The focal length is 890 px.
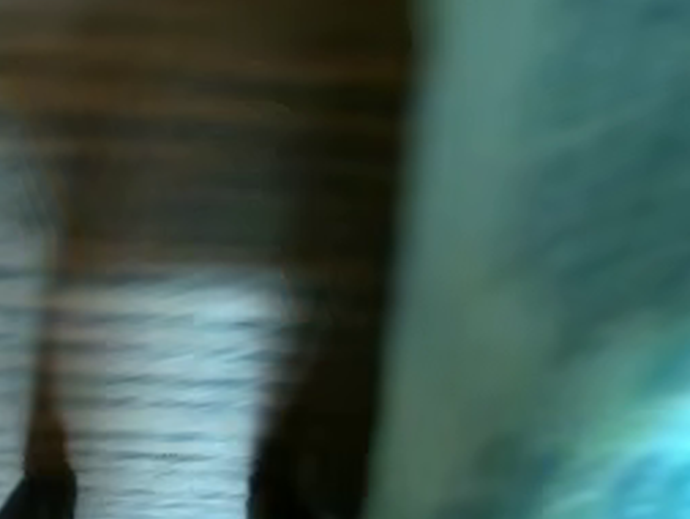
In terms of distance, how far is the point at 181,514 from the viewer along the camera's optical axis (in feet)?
0.325

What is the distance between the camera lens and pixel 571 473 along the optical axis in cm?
9.4

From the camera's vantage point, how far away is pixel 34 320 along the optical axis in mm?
80

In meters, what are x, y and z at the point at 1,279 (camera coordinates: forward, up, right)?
(0.077, -0.002, -0.031)

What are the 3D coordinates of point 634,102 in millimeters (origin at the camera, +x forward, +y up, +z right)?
(71, 12, 21)

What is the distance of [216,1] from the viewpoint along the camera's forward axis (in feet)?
0.211

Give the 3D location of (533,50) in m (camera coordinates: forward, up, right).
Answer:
(0.068, 0.015, 0.013)

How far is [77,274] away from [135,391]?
0.015 metres

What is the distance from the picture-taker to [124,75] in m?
0.067

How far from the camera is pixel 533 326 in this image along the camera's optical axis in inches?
3.26

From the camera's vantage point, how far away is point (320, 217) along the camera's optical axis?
0.253 ft

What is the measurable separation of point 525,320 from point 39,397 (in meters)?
0.047

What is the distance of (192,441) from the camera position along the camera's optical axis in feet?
0.302

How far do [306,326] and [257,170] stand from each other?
18 millimetres

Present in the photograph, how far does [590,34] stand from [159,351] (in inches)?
1.84

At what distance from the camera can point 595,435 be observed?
0.299 ft

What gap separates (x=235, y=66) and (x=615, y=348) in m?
0.043
